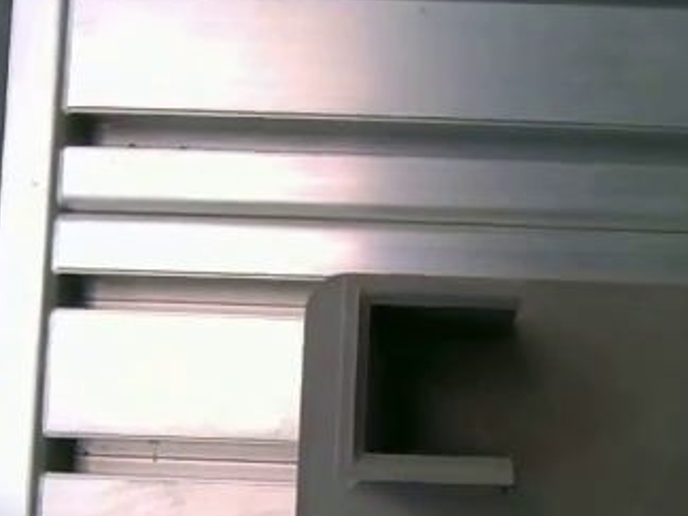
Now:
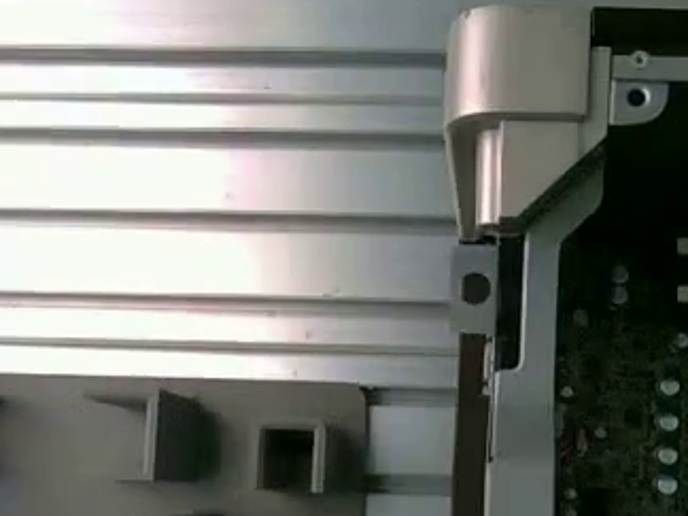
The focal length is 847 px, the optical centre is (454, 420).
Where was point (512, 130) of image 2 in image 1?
out of view
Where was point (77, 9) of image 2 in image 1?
out of view
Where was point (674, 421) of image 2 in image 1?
out of view
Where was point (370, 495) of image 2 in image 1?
out of view
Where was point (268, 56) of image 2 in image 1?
out of view
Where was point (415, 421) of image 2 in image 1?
out of view
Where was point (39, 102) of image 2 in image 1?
out of view
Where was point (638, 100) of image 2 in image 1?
out of view
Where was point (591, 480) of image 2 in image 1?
out of view
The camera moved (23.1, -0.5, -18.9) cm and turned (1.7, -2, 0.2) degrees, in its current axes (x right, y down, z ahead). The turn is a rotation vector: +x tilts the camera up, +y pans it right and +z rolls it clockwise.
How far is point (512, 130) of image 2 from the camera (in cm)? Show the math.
Same point in image 1: out of view, so can't triangulate
Depth by eye ≈ 21.8 cm
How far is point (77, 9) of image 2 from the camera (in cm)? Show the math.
Same point in image 1: out of view, so can't triangulate
Depth by eye ≈ 40.5 cm
